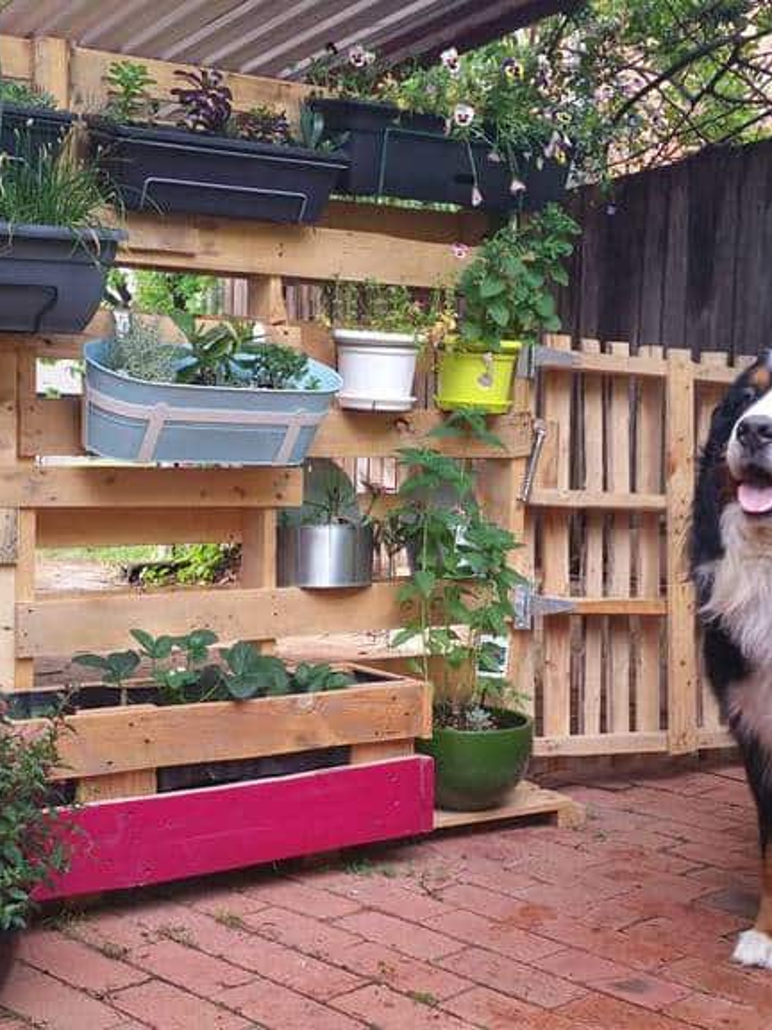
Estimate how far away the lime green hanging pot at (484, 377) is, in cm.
433.6
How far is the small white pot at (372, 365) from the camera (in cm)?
415.2
